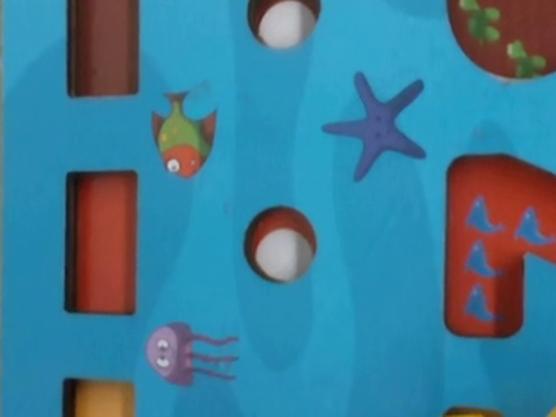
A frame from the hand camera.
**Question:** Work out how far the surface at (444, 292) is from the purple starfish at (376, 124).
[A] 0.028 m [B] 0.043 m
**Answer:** A

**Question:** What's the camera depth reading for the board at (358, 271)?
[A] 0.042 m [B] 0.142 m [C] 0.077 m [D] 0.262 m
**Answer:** B

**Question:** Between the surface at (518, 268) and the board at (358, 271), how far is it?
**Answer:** 0.023 m

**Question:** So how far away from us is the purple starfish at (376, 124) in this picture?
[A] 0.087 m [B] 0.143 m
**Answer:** B

